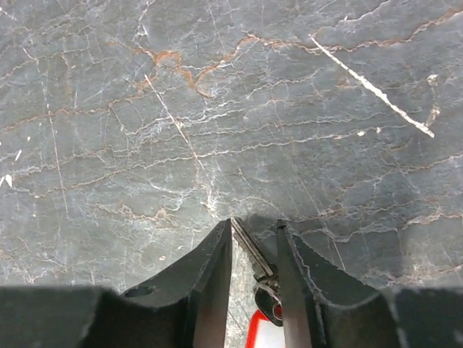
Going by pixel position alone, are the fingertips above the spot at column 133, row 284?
yes

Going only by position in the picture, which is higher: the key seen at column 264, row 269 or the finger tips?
the finger tips

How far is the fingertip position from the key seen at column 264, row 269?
approx. 0.02 m

